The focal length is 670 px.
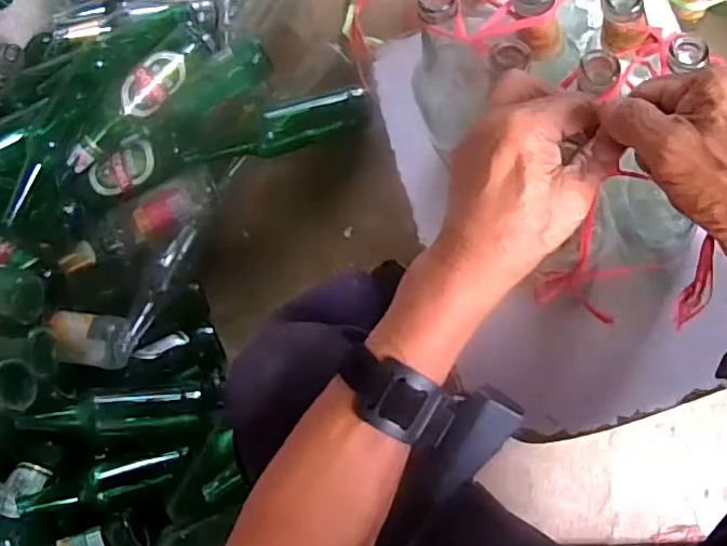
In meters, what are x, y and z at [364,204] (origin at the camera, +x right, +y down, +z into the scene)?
(0.000, -0.098, 0.951)

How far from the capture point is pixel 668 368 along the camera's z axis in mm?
563

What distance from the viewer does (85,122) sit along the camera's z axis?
82.4 cm

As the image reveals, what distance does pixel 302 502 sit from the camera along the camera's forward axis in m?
0.325

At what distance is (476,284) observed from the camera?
1.097 feet

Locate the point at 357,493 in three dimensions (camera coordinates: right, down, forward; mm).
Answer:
(-5, 114, 333)

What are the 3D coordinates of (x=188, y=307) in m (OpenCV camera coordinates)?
(-0.248, 0.046, 0.915)

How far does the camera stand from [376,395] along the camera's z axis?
1.081ft

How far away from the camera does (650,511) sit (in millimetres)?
741

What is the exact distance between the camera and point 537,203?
327 mm

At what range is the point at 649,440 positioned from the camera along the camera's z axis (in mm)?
759

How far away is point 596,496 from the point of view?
76.5cm
